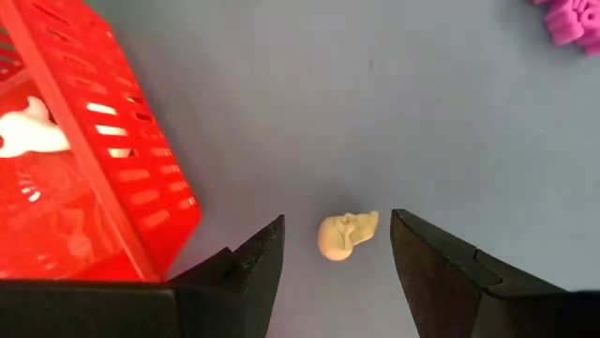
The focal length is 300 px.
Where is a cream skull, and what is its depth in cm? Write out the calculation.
Location: (344, 236)
Opposite edges: (316, 240), (374, 232)
Size in the image = √((374 - 316)² + (240 - 232)²) = 59 px
Real size ≈ 2.2 cm
Distance = focal length × real size / size in the image = 300 × 2.2 / 59 = 11.2 cm
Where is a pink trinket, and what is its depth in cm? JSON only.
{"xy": [571, 22], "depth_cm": 9.3}
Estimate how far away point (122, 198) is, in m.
0.074
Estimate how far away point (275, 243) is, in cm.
8.6
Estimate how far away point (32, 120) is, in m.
0.118
